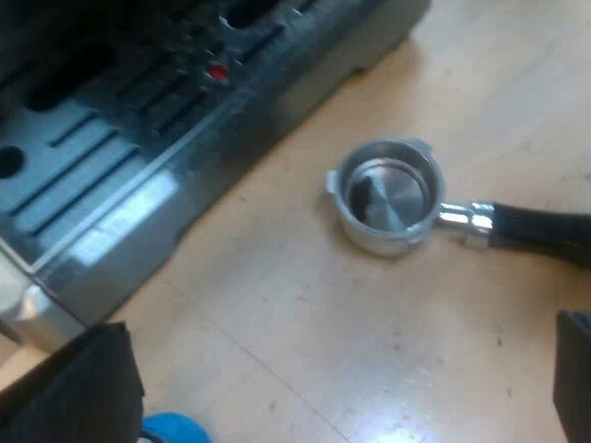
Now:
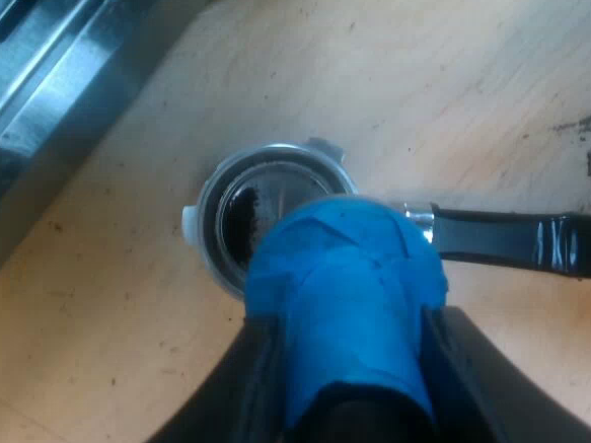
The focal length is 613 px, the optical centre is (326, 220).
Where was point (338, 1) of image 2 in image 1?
[430, 90]
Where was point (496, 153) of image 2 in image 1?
[541, 188]
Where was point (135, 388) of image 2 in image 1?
[275, 309]
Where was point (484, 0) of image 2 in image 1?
[530, 96]
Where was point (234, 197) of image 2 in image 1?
[357, 180]
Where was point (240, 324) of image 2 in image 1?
[351, 277]
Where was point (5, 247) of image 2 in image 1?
[217, 188]
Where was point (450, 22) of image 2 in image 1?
[506, 107]
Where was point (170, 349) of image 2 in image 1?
[302, 286]
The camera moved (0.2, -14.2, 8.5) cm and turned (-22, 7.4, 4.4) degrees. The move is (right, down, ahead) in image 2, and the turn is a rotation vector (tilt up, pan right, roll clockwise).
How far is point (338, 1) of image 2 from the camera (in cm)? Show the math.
Same point in image 1: (430, 90)
Lens distortion: small
With the camera's turn undone = (430, 90) rotated by (22, -7.4, -4.4) degrees = (338, -195)
Parallax in y = -195 - 1 = -196 px
Pixels from centre = -195 - 220 = -415 px
Depth = (focal length * move down - pixels from centre * move ahead) / parallax = (613 * (-14.2) - (-415) * 8.5) / (-196) = (-8704.6 - (-3527.5)) / (-196) = -5177.1 / (-196) = 26.4 cm
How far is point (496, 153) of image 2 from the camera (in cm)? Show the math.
Same point in image 1: (541, 188)
Lens distortion: small
With the camera's turn undone = (541, 188) rotated by (22, -7.4, -4.4) degrees = (459, -75)
Parallax in y = -75 - 153 = -228 px
Pixels from centre = -75 - 220 = -295 px
Depth = (focal length * move down - pixels from centre * move ahead) / parallax = (613 * (-14.2) - (-295) * 8.5) / (-228) = (-8704.6 - (-2507.5)) / (-228) = -6197.1 / (-228) = 27.2 cm
